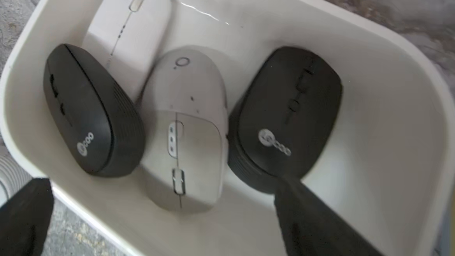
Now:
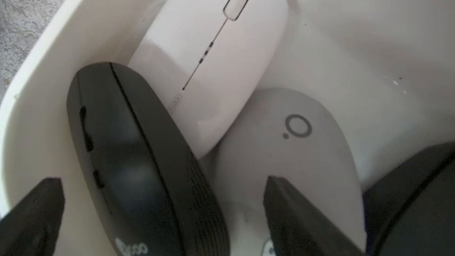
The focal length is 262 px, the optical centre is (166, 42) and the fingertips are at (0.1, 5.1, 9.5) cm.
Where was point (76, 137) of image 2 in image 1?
[48, 95]
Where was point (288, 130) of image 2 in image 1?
[177, 64]
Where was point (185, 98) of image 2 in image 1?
[114, 60]
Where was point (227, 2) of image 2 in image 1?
[131, 3]
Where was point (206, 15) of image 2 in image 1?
[119, 12]
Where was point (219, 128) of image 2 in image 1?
[141, 78]
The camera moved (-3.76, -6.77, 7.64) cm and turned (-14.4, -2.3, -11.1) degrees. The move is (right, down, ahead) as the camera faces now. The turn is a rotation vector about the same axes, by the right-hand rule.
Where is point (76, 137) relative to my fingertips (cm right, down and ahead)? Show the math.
Same point in image 1: (48, 95)
Lens distortion: small
Without the rotation = (48, 95) rotated by (14.4, 2.3, 11.1) degrees = (60, 6)
Disparity in y = 6 − 137 = -131 px
Pixels from centre = 6 − 42 = -36 px
Depth = (focal length × move down − pixels from centre × move ahead) ÷ disparity = (262 × (-6.77) − (-36) × 7.64) ÷ (-131) = (-1773.74 − (-275.04)) ÷ (-131) = -1498.7 ÷ (-131) = 11.4 cm
Right of the camera ≈ -3.9 cm
Down from the camera ≈ 3.9 cm
Offset = (right, down, depth) − fingertips = (-3.9, 3.9, 11.4) − (0.1, 5.1, 9.5) = (-4.0, -1.2, 1.9) cm
Would the fingertips close on that exact spot? no
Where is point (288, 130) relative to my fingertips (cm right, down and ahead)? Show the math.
Same point in image 1: (177, 64)
Lens distortion: small
Without the rotation = (177, 64) rotated by (14.4, 2.3, 11.1) degrees = (190, 1)
Disparity in y = 1 − 130 = -129 px
Pixels from centre = 1 − 42 = -41 px
Depth = (focal length × move down − pixels from centre × move ahead) ÷ disparity = (262 × (-6.77) − (-41) × 7.64) ÷ (-129) = (-1773.74 − (-313.24)) ÷ (-129) = -1460.5 ÷ (-129) = 11.3 cm
Right of the camera ≈ 5.3 cm
Down from the camera ≈ 3.6 cm
Offset = (right, down, depth) − fingertips = (5.3, 3.6, 11.3) − (0.1, 5.1, 9.5) = (5.2, -1.5, 1.8) cm
Would the fingertips close on that exact spot? no
